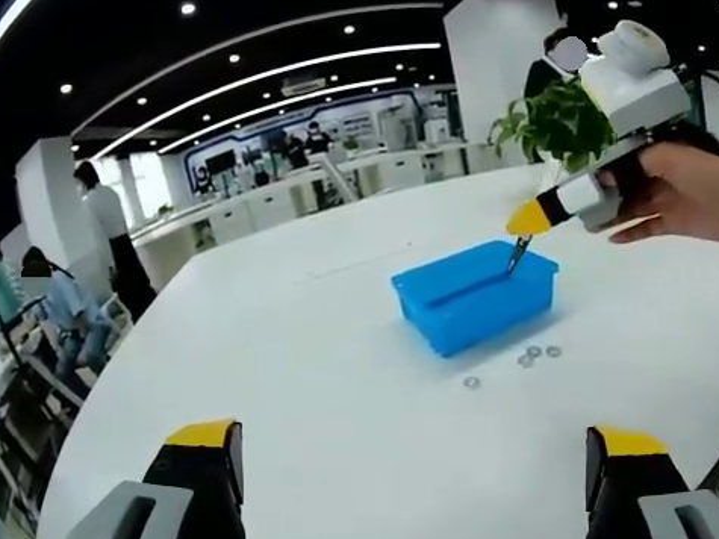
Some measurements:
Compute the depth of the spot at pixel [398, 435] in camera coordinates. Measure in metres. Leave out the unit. 0.239
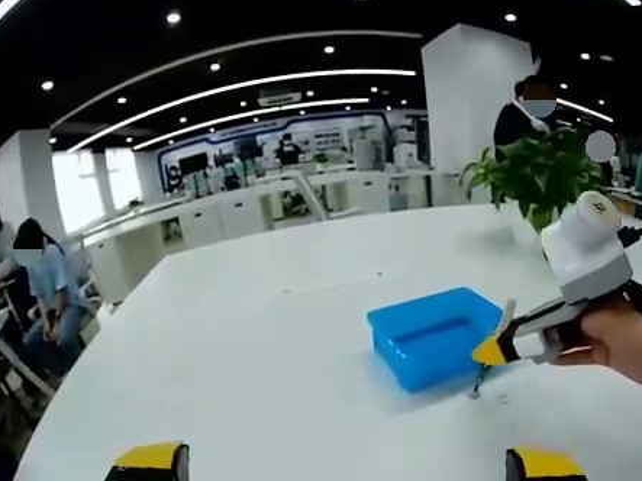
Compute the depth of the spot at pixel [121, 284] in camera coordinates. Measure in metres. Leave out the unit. 2.704
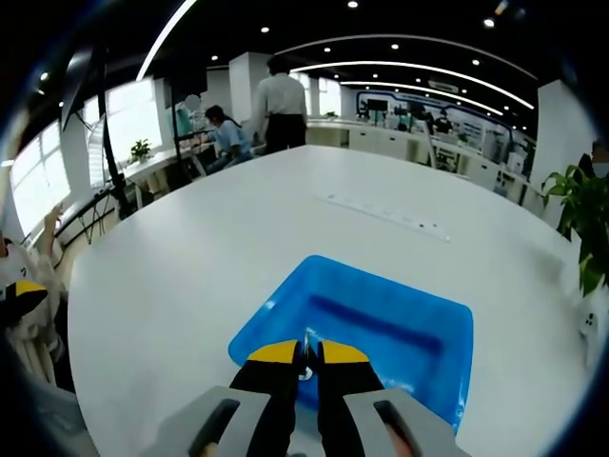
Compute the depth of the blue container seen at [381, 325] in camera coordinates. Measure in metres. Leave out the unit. 0.179
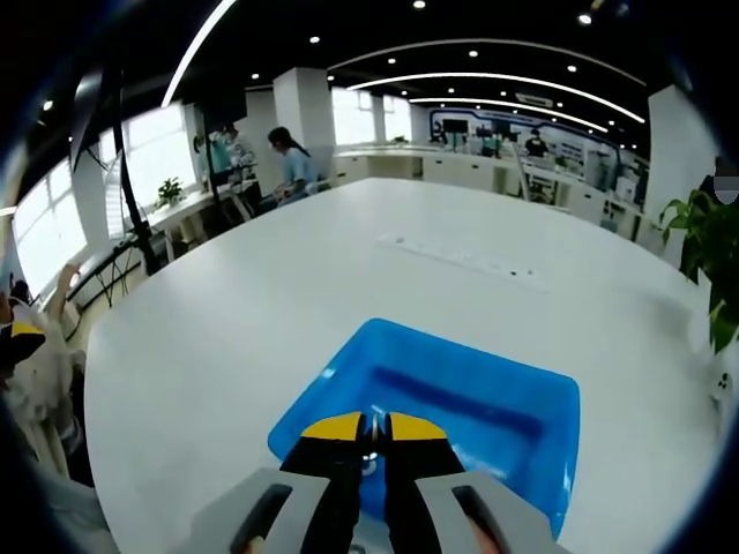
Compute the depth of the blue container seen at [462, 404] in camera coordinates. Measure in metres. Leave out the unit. 0.169
